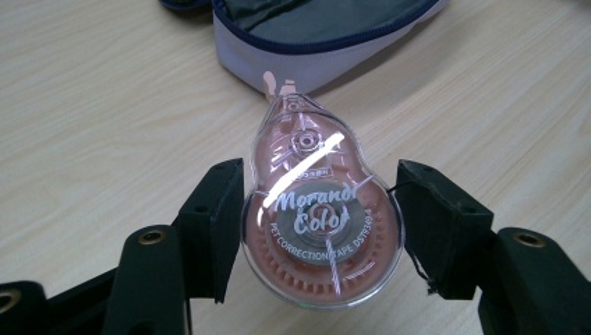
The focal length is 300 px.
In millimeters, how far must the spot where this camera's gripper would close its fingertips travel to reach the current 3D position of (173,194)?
105

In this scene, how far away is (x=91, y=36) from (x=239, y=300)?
265 millimetres

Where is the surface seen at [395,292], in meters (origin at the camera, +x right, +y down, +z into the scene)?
(0.049, 0.061, 0.148)

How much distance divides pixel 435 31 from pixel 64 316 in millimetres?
302

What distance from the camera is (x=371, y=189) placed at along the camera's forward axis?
0.09 meters

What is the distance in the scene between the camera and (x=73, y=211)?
174 mm

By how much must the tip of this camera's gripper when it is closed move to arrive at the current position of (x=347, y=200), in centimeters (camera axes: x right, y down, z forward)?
(0.6, 0.2, -2.5)

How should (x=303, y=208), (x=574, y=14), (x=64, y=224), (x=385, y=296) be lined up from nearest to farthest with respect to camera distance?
(x=303, y=208) < (x=385, y=296) < (x=64, y=224) < (x=574, y=14)

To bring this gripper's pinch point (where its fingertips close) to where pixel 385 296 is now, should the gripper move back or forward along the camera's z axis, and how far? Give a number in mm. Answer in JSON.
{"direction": "forward", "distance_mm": 33}

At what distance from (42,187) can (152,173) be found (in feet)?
0.22

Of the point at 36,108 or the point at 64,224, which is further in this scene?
the point at 36,108

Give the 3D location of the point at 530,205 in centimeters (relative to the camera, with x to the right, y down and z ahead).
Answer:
(13.4, 2.2, 17.2)

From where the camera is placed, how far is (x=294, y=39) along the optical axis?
0.24 m

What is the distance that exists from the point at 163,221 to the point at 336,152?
0.390 ft

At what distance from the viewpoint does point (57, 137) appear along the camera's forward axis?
20.4cm

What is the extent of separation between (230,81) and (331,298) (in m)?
0.19

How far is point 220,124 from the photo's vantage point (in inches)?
8.15

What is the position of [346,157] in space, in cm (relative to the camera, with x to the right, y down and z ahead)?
(1.6, -0.3, 9.6)

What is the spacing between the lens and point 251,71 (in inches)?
8.26

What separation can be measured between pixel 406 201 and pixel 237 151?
12.4 cm

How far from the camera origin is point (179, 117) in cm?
21.1

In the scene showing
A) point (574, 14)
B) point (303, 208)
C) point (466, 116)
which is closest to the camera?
point (303, 208)

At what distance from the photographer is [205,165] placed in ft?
0.62

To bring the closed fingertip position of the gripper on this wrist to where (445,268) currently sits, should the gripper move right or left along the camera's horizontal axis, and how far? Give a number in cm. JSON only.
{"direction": "right", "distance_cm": 2.8}

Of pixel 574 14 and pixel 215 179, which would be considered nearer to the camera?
pixel 215 179

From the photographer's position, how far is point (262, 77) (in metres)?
0.21
